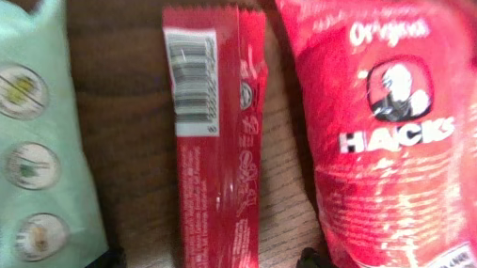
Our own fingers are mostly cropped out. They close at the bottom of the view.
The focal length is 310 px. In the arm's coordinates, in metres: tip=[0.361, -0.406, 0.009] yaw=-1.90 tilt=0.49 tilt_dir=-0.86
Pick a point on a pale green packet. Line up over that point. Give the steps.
Pale green packet: pixel (5, 195)
Spot straight below the gripper: (206, 264)
Error right in the image ≈ -0.052 m
Error up in the image ≈ 0.026 m
Image right, in the arm's axes = (cos(yaw), sin(yaw)) = (cos(-1.90), sin(-1.90)) = (-0.323, -0.946)
Image up, in the arm's axes = (-sin(yaw), cos(yaw)) = (0.946, -0.323)
Move = error right × image right + error up × image up = -0.052 × (-0.323, -0.946) + 0.026 × (0.946, -0.323) = (0.041, 0.041) m
Goal = tip + move = (0.361, -0.406) + (0.041, 0.041) = (0.402, -0.365) m
Distance to move = √(0.041² + 0.041²) = 0.058 m
Already lined up (within 0.02 m)? 0.058 ≥ 0.02, so no
